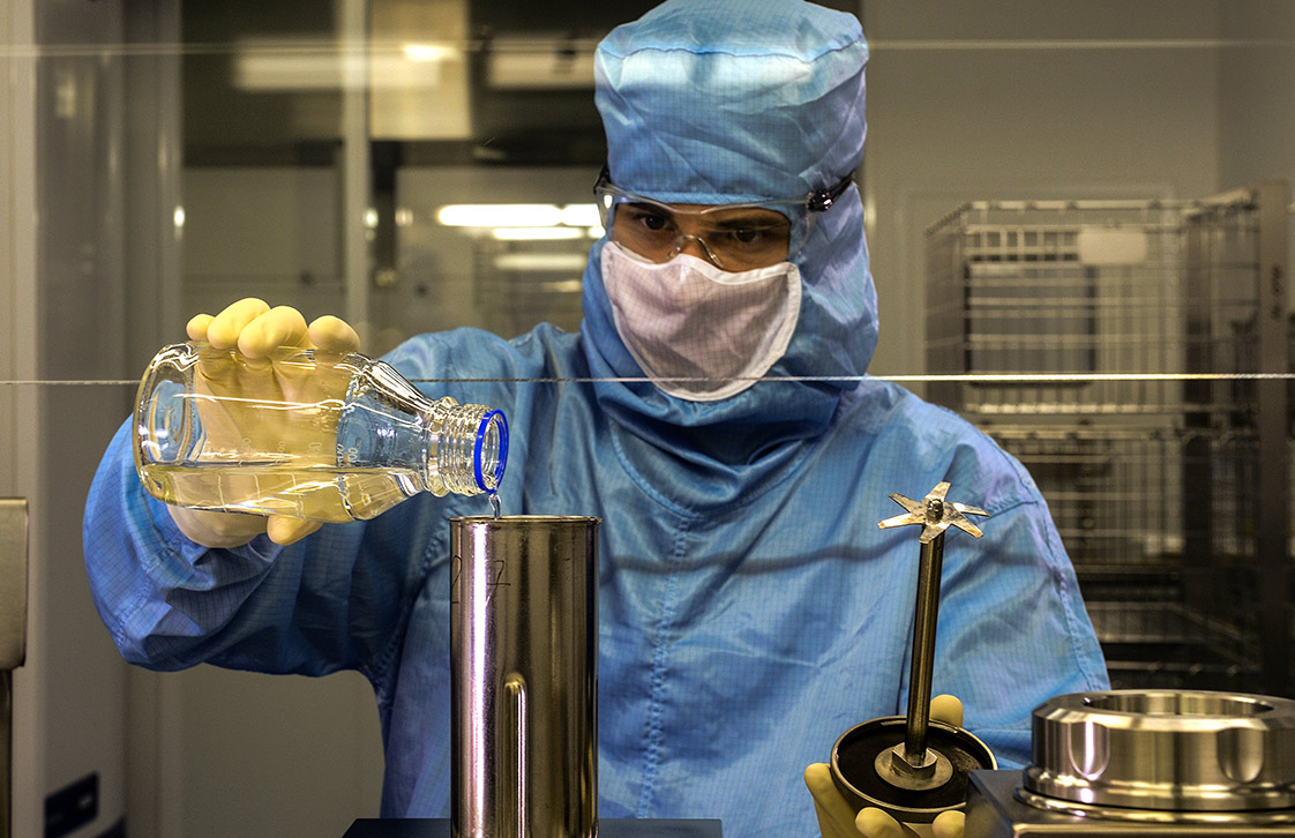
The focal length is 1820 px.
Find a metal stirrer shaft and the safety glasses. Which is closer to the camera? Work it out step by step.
Metal stirrer shaft: pixel (926, 607), depth ≈ 92.0 cm
Safety glasses: pixel (712, 225), depth ≈ 105.7 cm
Depths: 92.0 < 105.7
Answer: metal stirrer shaft
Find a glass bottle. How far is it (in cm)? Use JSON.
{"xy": [304, 434], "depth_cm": 92.4}
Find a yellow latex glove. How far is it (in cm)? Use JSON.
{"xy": [254, 348], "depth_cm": 89.3}
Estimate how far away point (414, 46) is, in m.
1.110
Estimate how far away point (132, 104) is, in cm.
112.1
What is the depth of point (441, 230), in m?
1.114
